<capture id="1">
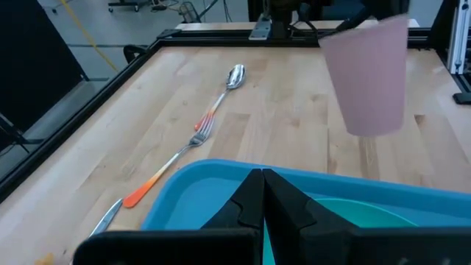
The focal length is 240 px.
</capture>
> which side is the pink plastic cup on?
right
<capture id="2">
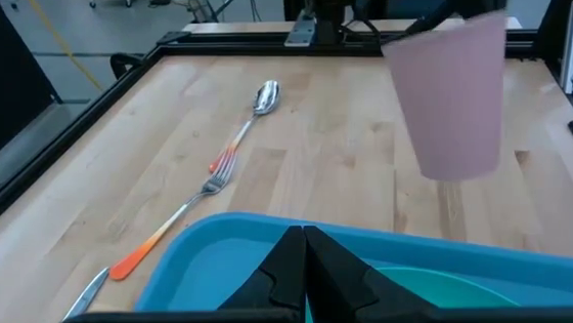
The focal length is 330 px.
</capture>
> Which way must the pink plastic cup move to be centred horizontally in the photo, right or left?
left
